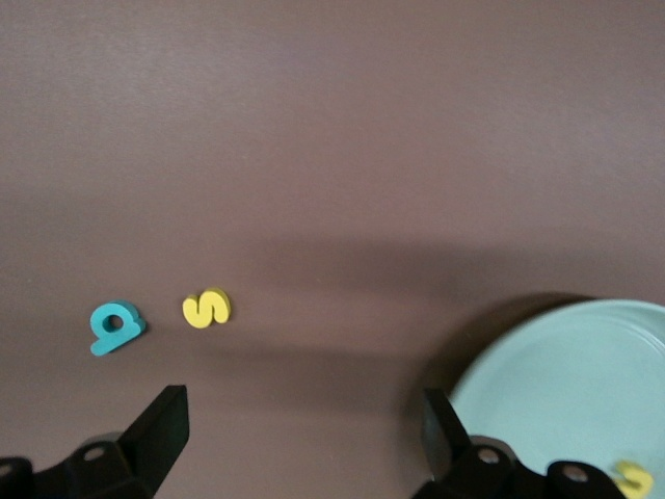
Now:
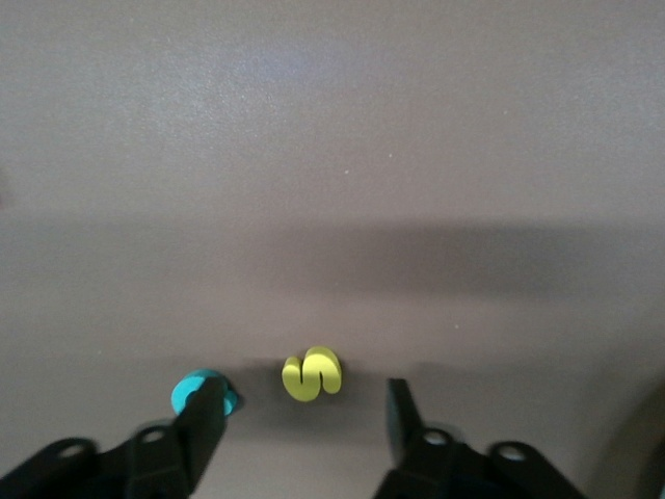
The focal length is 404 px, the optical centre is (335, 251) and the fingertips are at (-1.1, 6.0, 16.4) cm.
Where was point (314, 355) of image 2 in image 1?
[209, 293]
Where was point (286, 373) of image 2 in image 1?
[186, 305]
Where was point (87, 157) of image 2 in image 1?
[34, 119]
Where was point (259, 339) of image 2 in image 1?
[167, 277]
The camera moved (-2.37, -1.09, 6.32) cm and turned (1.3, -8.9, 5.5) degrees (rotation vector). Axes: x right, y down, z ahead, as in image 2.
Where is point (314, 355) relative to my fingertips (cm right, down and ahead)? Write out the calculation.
Same point in image 1: (209, 293)
Lens distortion: small
With the camera's turn undone = (209, 293) rotated by (-1.3, 8.9, -5.5) degrees = (280, 309)
Parallax in y = 309 - 355 = -46 px
Pixels from centre = 309 - 251 = 58 px
Depth = (focal length * move down - pixels from centre * move ahead) / parallax = (404 * (-1.09) - 58 * 6.32) / (-46) = (-440.36 - 366.56) / (-46) = -806.92 / (-46) = 17.5 cm
Right of the camera = (x - centre x) * depth / focal length = (314 - 335) * 17.5 / 404 = -0.9 cm
Down from the camera = (y - centre y) * depth / focal length = (355 - 251) * 17.5 / 404 = 4.5 cm
From the fingertips = (right, down, depth) - fingertips = (-0.9, 4.5, 17.5) - (-1.1, 6.0, 16.4) = (0.2, -1.5, 1.1) cm
Between the fingers? maybe
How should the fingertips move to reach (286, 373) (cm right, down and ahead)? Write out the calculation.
Same point in image 1: (186, 305)
Lens distortion: small
With the camera's turn undone = (186, 305) rotated by (-1.3, 8.9, -5.5) degrees = (259, 322)
Parallax in y = 322 - 373 = -51 px
Pixels from centre = 322 - 251 = 71 px
Depth = (focal length * move down - pixels from centre * move ahead) / parallax = (404 * (-1.09) - 71 * 6.32) / (-51) = (-440.36 - 448.72) / (-51) = -889.08 / (-51) = 17.4 cm
Right of the camera = (x - centre x) * depth / focal length = (286 - 335) * 17.4 / 404 = -2.1 cm
Down from the camera = (y - centre y) * depth / focal length = (373 - 251) * 17.4 / 404 = 5.3 cm
From the fingertips = (right, down, depth) - fingertips = (-2.1, 5.3, 17.4) - (-1.1, 6.0, 16.4) = (-1.0, -0.7, 1.0) cm
Between the fingers? maybe
